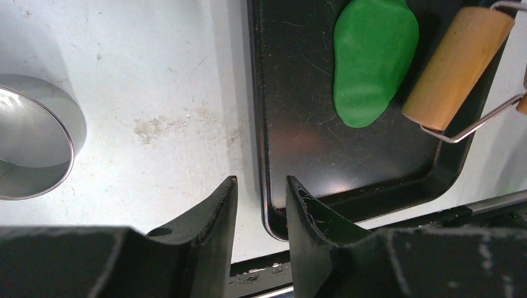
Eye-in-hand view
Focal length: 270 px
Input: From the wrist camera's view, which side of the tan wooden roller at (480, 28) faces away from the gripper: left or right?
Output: Right.
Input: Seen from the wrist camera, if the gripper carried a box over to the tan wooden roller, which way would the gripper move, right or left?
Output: Right.
